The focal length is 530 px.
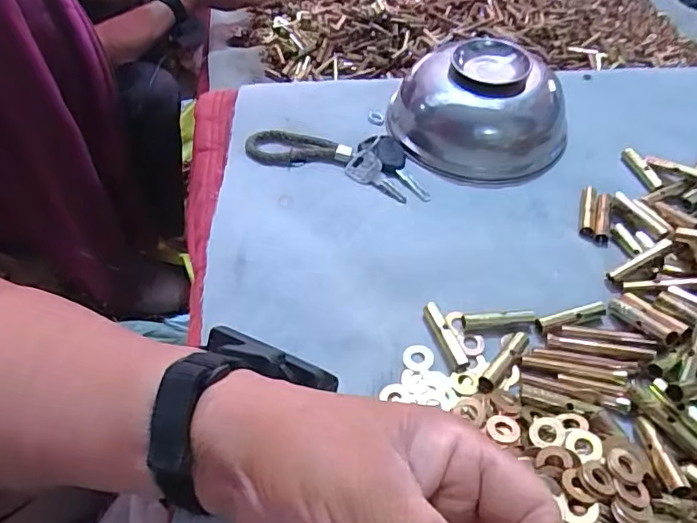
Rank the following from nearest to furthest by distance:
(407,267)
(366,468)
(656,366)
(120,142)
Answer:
(366,468)
(656,366)
(407,267)
(120,142)

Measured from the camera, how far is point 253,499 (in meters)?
0.191

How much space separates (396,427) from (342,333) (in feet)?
0.395

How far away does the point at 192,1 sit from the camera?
33.93 inches

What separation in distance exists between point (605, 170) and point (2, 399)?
42.2 centimetres

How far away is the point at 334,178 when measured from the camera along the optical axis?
386 mm

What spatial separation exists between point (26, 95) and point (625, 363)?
760 millimetres

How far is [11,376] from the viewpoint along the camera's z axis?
25.6 centimetres

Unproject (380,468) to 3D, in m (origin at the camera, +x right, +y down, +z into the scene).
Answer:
(0.010, 0.067, 0.175)

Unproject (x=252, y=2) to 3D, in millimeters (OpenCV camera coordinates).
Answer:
(-157, -421, 869)

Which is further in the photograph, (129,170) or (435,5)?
(435,5)

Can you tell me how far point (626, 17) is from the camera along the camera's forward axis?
1.012 meters

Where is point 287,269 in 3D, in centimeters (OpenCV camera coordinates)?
(-3.8, 0.5, 33.0)

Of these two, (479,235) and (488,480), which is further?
(479,235)

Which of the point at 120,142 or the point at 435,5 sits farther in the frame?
the point at 435,5

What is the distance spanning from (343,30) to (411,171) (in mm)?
540

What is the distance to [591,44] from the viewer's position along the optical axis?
85.3 centimetres

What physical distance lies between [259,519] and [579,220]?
29.2 cm

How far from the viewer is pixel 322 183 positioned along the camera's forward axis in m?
0.381

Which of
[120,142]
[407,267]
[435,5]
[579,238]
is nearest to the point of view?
[407,267]

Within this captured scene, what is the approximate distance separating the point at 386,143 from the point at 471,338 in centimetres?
17.2

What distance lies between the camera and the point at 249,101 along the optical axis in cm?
44.0

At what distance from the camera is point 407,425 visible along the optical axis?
0.192 meters
